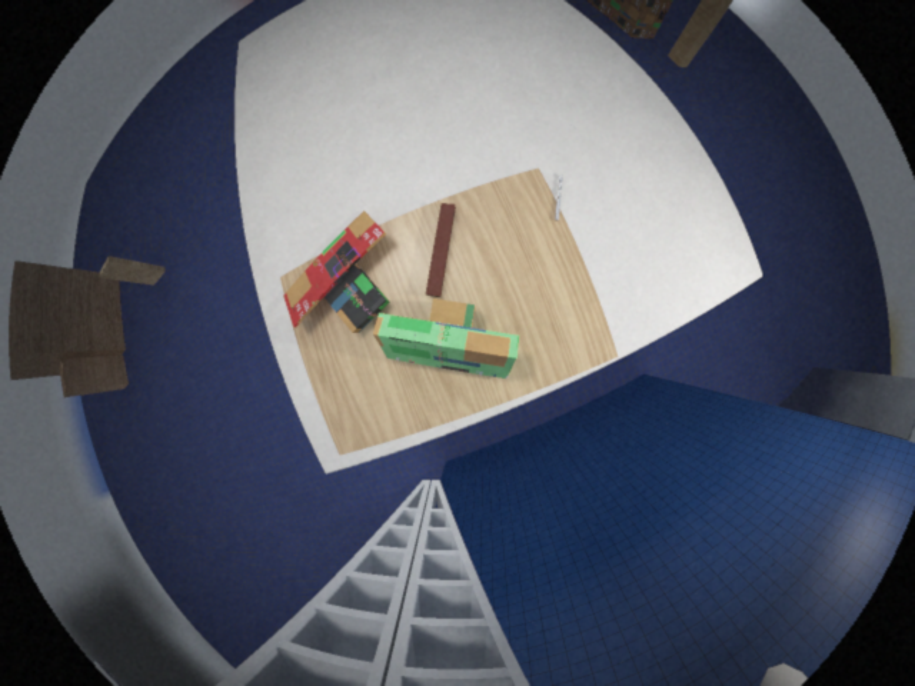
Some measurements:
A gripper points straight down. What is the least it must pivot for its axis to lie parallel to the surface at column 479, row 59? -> approx. 90°
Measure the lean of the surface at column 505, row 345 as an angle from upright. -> approx. 65°
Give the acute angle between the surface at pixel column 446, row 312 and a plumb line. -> approx. 90°
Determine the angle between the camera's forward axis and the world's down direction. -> approx. 5°
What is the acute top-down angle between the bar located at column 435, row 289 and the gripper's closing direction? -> approx. 82°
